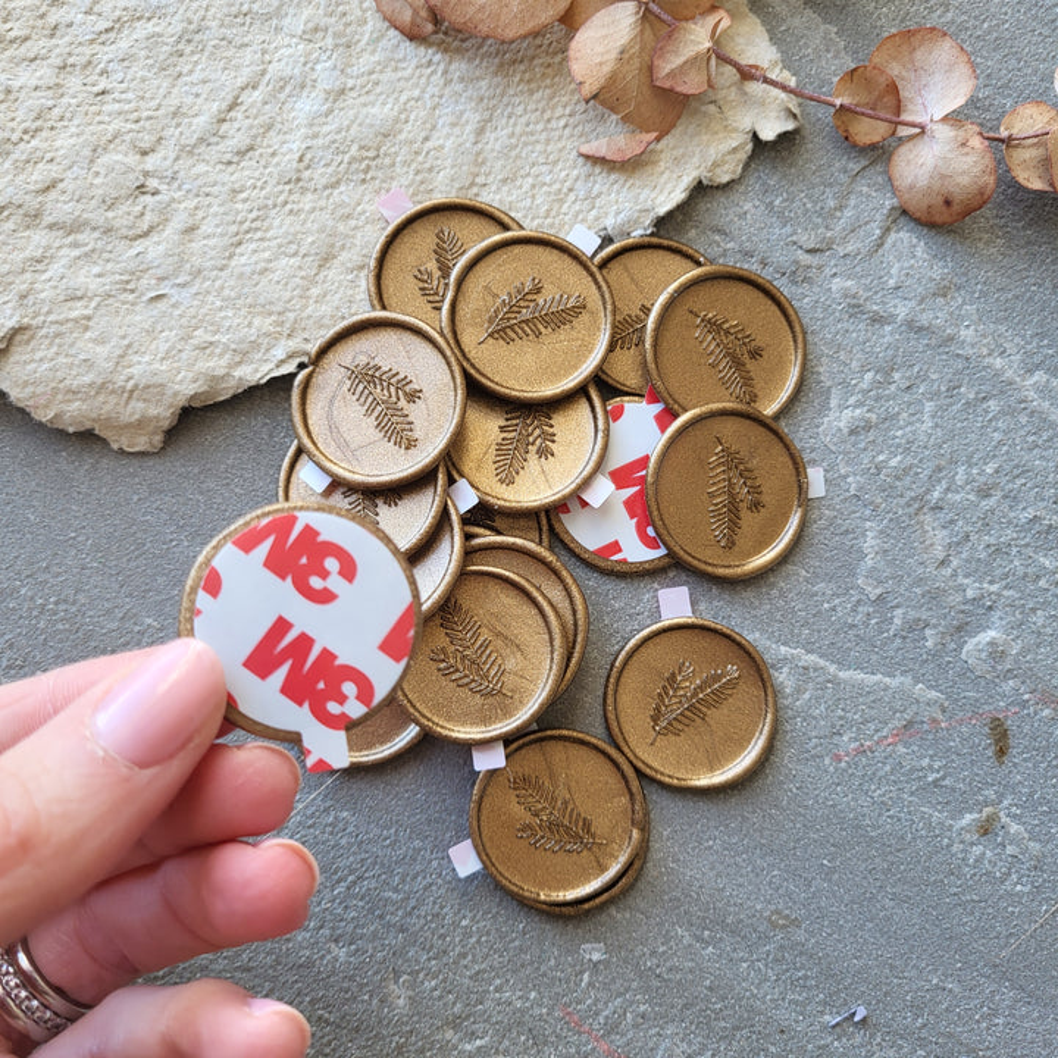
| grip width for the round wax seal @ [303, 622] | 1.0 in |
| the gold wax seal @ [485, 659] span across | 1.0 in |
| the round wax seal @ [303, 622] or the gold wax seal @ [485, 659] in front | the round wax seal |
